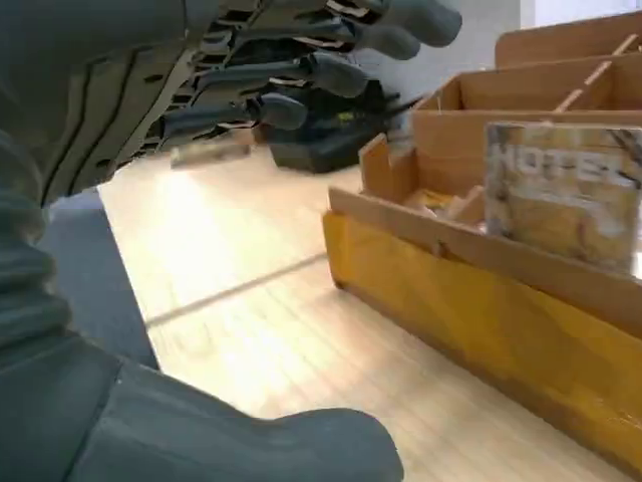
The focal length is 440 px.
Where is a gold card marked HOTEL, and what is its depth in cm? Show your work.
Position in the image: (567, 190)
Edges: (486, 190), (641, 201)
Apparent size = sqrt((641 - 486)^2 + (201 - 190)^2) = 155 px
True size ≈ 5.2 cm
Distance = focal length * true size / apparent size = 440 * 5.2 / 155 = 14.8 cm
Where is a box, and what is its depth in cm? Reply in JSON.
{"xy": [492, 332], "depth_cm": 18.1}
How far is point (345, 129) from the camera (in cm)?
65.9
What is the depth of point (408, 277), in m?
0.220
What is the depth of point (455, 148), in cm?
26.6
